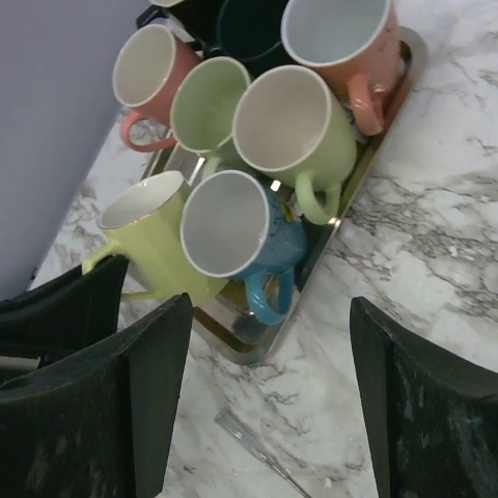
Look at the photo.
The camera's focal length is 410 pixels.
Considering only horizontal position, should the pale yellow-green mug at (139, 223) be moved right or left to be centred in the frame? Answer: Right.
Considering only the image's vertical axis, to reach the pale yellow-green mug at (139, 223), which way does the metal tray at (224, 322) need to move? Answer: Up.
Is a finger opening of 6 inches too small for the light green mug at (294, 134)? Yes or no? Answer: No.
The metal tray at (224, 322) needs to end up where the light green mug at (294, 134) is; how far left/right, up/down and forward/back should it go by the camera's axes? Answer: 2.7 inches right, 6.6 inches up, 3.4 inches back.
